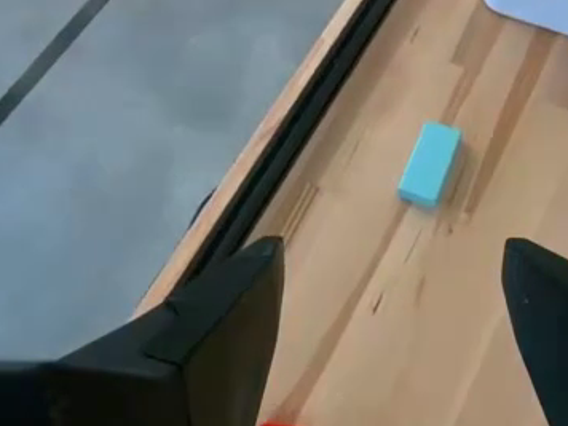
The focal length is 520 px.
Input: Compute the lateral displacement of the teal bar from the center of the fingertips.
Output: Estimate: 44 mm right.
Input: From the fingertips, how far forward (along the gripper axis) is the teal bar?
Output: Around 259 mm to go.
